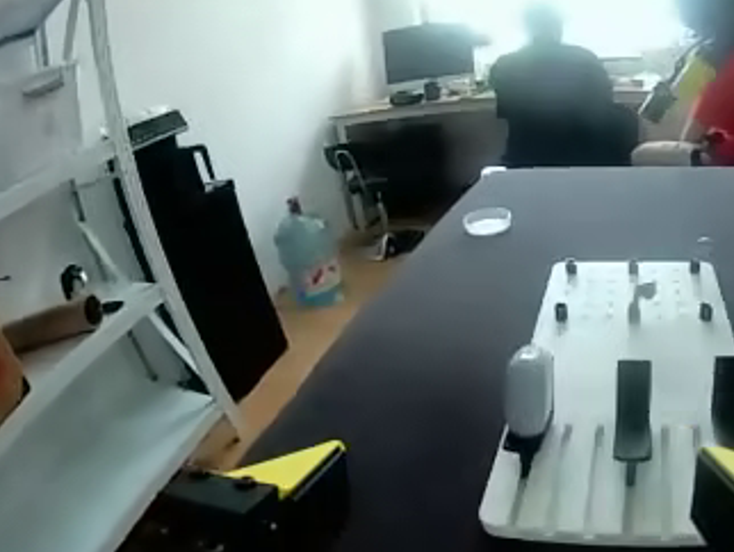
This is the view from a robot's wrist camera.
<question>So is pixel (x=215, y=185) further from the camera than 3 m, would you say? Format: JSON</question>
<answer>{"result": false}</answer>
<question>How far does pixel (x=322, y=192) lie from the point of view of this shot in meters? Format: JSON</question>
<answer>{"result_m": 2.67}</answer>
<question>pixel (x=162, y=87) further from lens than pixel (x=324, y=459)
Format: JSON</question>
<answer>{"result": true}</answer>
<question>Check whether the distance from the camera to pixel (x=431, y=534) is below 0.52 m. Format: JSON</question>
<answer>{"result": true}</answer>
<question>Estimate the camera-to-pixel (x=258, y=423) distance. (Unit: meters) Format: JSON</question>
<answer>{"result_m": 1.58}</answer>
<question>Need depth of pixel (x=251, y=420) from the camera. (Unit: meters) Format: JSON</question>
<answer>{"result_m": 1.60}</answer>
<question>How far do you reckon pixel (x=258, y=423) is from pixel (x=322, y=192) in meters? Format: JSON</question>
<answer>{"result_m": 1.45}</answer>
